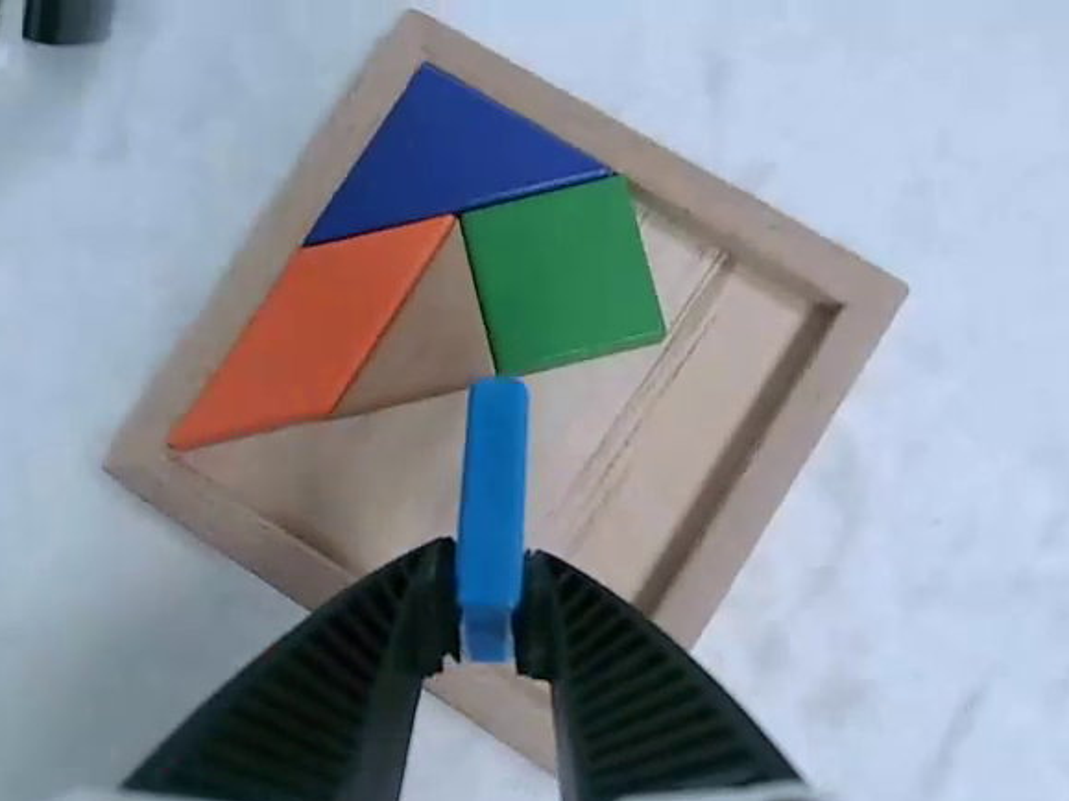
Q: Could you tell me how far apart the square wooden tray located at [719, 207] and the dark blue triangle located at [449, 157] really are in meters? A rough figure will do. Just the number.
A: 0.06
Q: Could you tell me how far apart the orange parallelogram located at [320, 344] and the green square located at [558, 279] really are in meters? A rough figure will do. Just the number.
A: 0.05
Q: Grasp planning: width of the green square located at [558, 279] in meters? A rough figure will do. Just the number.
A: 0.04
